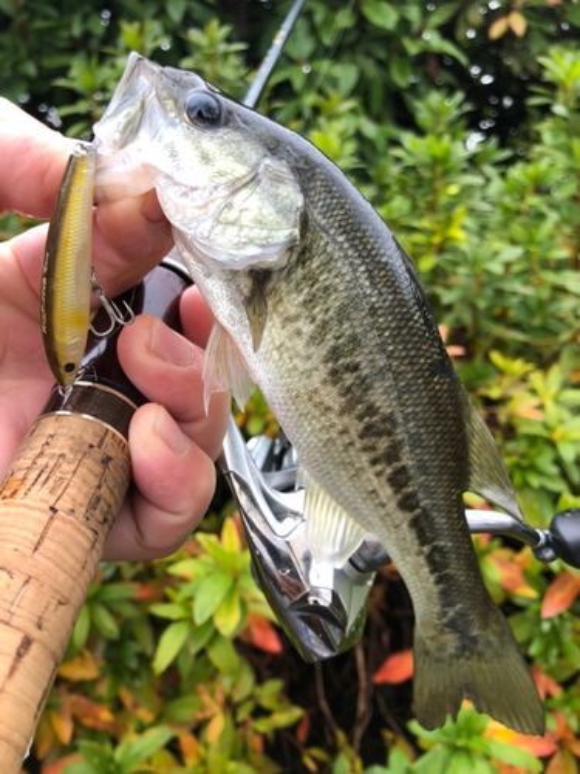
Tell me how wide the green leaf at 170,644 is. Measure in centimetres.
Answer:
About 0.9 centimetres.
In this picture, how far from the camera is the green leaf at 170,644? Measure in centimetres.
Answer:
About 31.2 centimetres.
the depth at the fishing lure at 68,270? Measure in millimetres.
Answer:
About 182 millimetres.
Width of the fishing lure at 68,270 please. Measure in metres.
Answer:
About 0.011 metres.
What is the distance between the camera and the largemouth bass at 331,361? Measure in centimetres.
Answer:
About 20.3 centimetres.
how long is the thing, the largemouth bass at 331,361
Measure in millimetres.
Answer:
About 215 millimetres.
